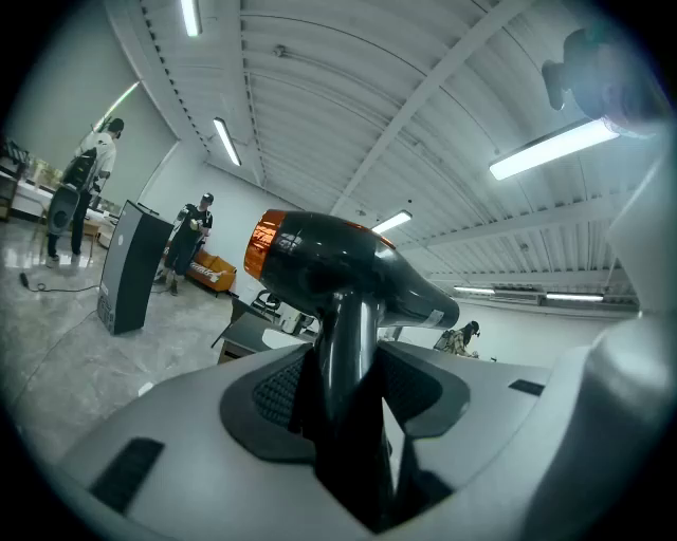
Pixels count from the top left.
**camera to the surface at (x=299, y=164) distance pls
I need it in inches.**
98.5 inches

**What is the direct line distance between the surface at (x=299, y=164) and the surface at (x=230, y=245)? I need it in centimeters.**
243.2 centimeters

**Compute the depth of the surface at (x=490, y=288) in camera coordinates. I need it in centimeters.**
309.4 centimeters

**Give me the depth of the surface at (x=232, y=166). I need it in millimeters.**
3176 millimeters

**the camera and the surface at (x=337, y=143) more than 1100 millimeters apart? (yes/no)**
Yes

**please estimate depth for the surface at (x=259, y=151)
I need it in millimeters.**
2460 millimeters

